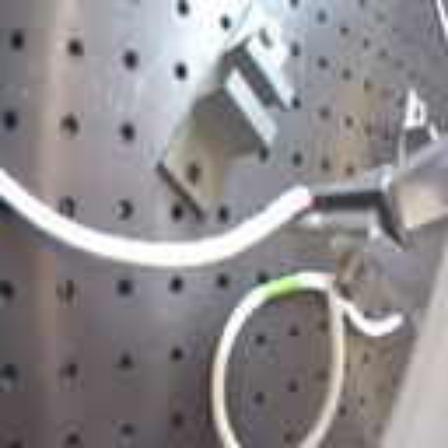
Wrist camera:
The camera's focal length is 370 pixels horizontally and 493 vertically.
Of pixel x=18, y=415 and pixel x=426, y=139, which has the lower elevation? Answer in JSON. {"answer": "pixel x=18, y=415"}
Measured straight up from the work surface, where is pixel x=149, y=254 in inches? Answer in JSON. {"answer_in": 0.8}
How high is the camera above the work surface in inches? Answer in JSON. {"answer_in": 5.7}
